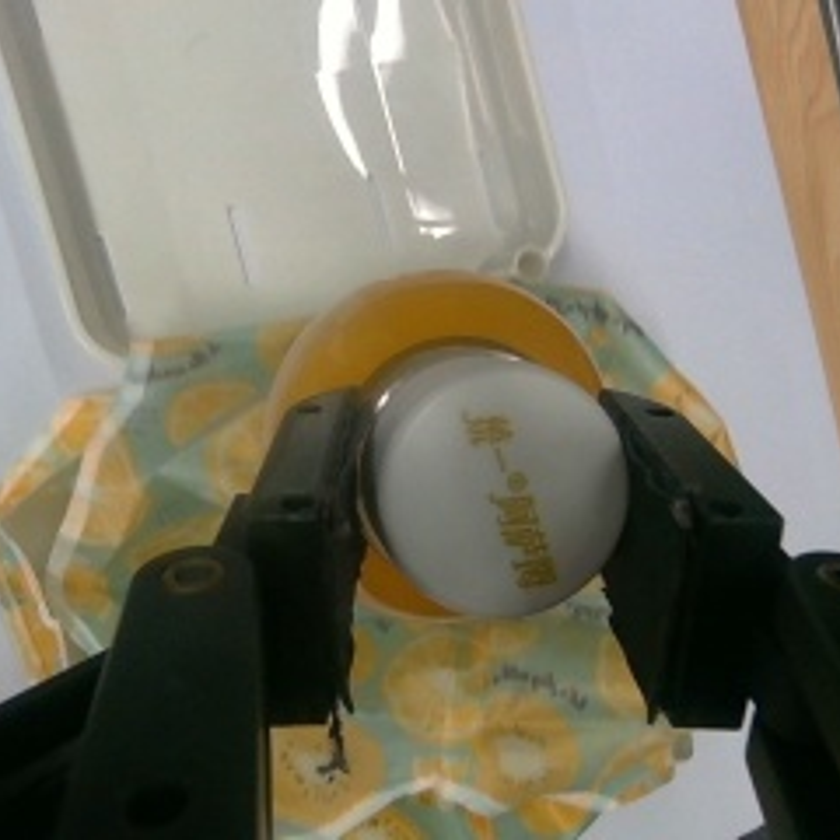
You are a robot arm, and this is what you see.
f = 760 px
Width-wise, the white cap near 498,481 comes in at 0.031 metres.
